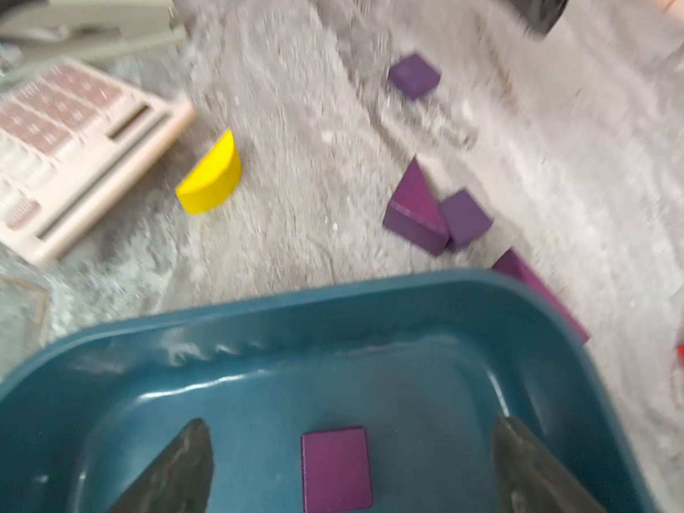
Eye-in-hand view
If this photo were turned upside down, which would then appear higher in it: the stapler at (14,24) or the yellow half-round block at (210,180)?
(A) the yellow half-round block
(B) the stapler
A
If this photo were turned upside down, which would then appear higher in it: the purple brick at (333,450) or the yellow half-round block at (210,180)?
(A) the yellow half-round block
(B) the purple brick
B
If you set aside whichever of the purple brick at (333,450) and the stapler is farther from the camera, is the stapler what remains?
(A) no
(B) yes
A
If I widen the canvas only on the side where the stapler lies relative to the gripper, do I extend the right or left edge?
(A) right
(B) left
B
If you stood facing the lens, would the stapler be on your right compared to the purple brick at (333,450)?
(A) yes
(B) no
A
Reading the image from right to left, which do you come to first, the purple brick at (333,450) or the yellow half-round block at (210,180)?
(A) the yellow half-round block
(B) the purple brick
B
